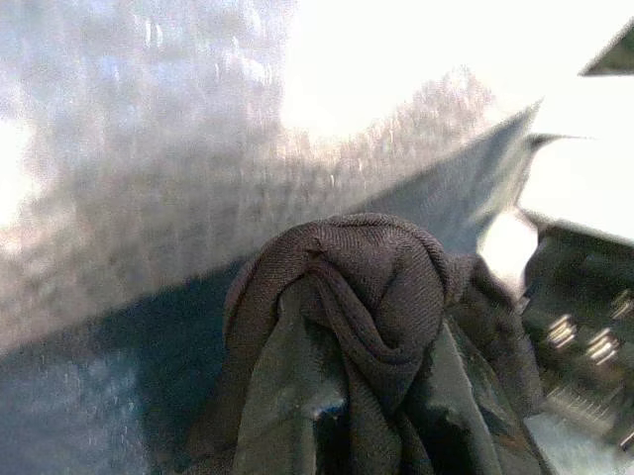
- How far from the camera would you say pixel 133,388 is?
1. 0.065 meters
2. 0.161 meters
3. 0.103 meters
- 2. 0.161 meters
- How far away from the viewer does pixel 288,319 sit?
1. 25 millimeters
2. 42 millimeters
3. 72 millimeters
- 3. 72 millimeters
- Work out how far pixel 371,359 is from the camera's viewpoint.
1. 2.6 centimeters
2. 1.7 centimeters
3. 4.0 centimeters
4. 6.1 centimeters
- 4. 6.1 centimeters
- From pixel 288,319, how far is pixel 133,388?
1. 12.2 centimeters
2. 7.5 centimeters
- 1. 12.2 centimeters
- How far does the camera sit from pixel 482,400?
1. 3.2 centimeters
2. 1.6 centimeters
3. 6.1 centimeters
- 3. 6.1 centimeters
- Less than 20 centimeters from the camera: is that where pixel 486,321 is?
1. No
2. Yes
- 2. Yes
